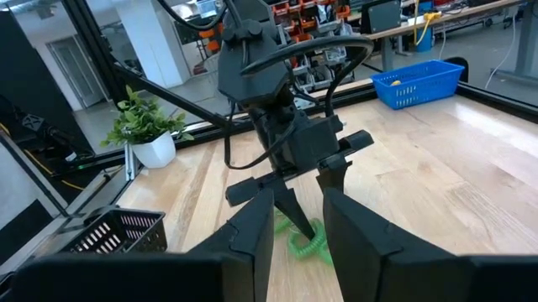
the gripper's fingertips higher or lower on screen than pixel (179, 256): Higher
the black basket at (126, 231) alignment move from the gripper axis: Left 22.1 cm; down 19.0 cm
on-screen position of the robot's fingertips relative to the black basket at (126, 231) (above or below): Above
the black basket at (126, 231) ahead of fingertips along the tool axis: 23.2 cm
